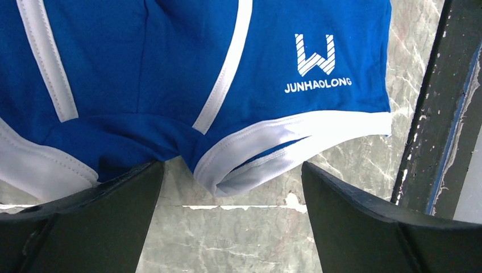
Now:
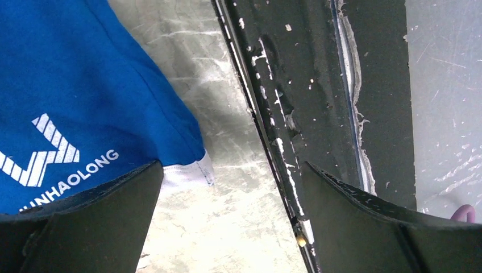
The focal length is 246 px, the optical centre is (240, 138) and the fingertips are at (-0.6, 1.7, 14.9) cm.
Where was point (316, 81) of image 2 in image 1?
[434, 148]
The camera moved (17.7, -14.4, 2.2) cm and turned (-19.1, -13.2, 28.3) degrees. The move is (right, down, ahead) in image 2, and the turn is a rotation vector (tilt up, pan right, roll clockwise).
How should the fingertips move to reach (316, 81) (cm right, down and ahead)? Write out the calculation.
In image 1: (434, 148)
Lens distortion: small
Corrected for the turn = (434, 148) rotated by (19.1, 13.2, -28.3) degrees = (533, -97)
Parallax in x = 533 − 316 = 217 px
Pixels from centre = 533 − 240 = 293 px
Depth = (focal length × move right − pixels from centre × move ahead) ÷ parallax = (246 × 17.7 − 293 × 2.2) ÷ 217 = (4354.2 − 644.6) ÷ 217 = 3709.6 ÷ 217 = 17.1 cm
Right of the camera = (x − centre x) × depth ÷ focal length = (316 − 240) × 17.1 ÷ 246 = 5.3 cm
Down from the camera = (y − centre y) × depth ÷ focal length = (81 − 138) × 17.1 ÷ 246 = -4.0 cm
Offset = (right, down, depth) − fingertips = (5.3, -4.0, 17.1) − (-0.6, 1.7, 14.9) = (5.9, -5.7, 2.2) cm
Would the fingertips close on that exact spot? no
